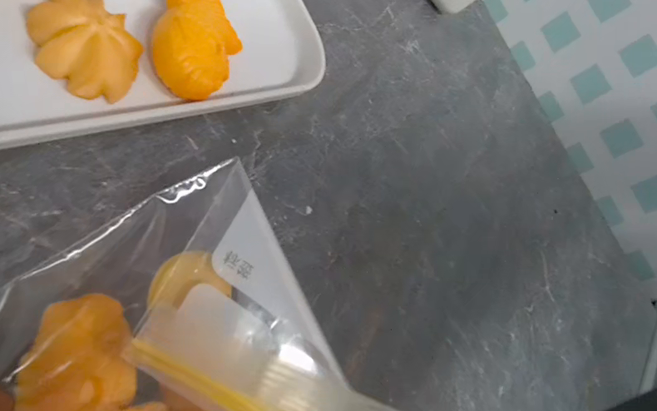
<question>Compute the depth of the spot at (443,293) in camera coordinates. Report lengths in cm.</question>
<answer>32</answer>
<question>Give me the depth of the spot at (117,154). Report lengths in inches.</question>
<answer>8</answer>
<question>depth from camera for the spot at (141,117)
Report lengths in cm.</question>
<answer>19</answer>
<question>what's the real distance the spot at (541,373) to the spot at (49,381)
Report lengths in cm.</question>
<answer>30</answer>
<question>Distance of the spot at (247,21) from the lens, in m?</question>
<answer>0.28</answer>
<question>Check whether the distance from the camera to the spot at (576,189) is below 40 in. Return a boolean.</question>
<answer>true</answer>
